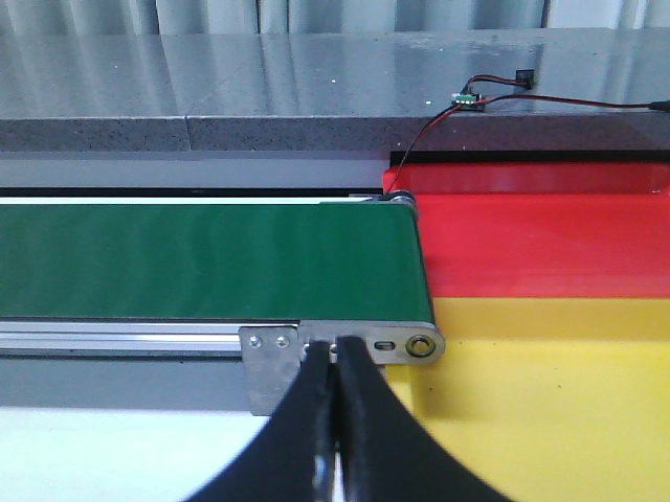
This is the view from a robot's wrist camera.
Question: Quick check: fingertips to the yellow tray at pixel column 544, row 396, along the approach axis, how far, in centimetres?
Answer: 16.2 cm.

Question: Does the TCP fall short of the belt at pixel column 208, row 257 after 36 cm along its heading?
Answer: Nope.

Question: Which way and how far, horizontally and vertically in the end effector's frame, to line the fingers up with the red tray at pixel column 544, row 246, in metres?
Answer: Right by 0.192 m, then down by 0.099 m.

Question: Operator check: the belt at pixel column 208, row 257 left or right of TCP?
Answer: Left.

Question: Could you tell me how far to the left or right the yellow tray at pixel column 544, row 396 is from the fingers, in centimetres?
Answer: Right by 12.8 cm.

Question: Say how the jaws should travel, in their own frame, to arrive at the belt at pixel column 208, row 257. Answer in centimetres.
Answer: Left by 8.7 cm, then down by 6.5 cm, then forward by 23.0 cm.

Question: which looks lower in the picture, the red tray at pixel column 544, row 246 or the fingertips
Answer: The fingertips.

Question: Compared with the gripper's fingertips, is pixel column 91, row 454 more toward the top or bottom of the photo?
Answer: Bottom.

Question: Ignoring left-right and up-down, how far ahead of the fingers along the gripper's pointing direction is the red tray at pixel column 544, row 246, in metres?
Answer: 0.335 m.

